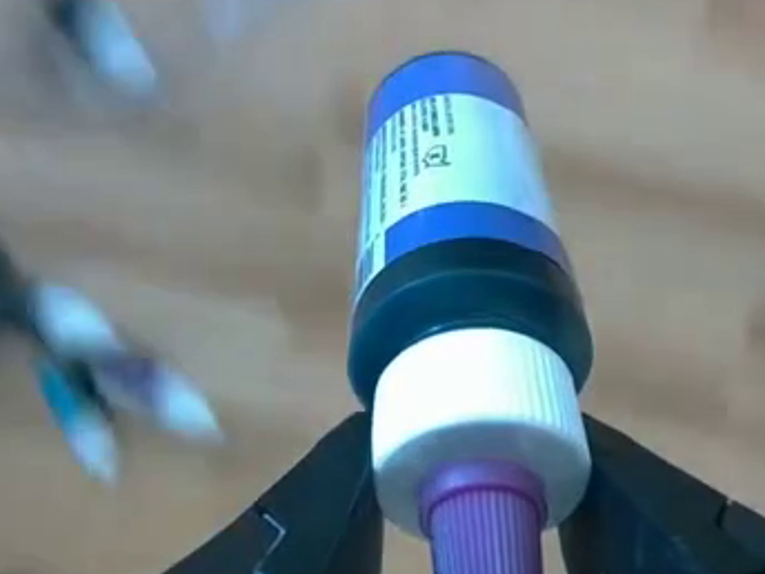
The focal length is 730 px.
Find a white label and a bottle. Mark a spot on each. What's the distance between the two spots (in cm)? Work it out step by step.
White label: pixel (450, 150), depth ≈ 11.2 cm
Bottle: pixel (470, 334), depth ≈ 8.7 cm
Offset in the image plane ≈ 2.8 cm
Depth offset = 11.2 - 8.7 = 2.5 cm
Total distance = √(offset in the image plane² + depth offset²) = √(2.8² + 2.5²) = 3.8 cm
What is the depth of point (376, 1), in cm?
27.0
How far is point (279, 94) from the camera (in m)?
0.274
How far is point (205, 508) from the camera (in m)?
0.302
